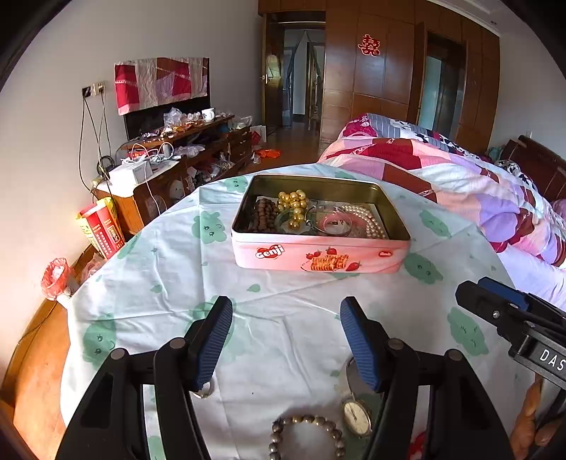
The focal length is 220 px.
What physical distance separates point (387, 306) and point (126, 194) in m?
1.190

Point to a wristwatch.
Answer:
(357, 416)

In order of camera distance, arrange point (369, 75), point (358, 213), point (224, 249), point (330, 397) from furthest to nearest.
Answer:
1. point (369, 75)
2. point (358, 213)
3. point (224, 249)
4. point (330, 397)

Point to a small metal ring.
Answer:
(203, 391)

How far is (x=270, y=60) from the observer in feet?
7.873

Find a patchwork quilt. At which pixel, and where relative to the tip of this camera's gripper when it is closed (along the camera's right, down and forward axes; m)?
(460, 177), offset (0.628, -0.274, 0.435)

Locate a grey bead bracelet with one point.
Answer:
[306, 437]

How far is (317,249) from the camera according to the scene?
0.721ft

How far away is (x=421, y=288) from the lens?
0.217 meters

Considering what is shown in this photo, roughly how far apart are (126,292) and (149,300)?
35mm

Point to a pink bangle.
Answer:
(334, 223)

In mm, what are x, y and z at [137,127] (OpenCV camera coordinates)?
(-969, -763, 1026)

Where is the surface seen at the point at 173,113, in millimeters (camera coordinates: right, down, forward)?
(-761, -889, 1146)

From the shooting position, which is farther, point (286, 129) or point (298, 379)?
point (286, 129)

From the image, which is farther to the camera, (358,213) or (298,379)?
(358,213)

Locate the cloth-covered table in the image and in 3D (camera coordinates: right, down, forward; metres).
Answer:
[170, 269], at (-0.132, 0.029, 0.224)

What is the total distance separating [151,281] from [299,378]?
0.593 feet

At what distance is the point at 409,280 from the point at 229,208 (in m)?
0.272

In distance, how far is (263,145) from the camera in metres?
2.675

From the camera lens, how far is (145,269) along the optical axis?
21.7 centimetres

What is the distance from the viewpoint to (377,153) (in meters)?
0.775

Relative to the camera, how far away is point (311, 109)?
3528mm

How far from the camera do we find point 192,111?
56.07 inches
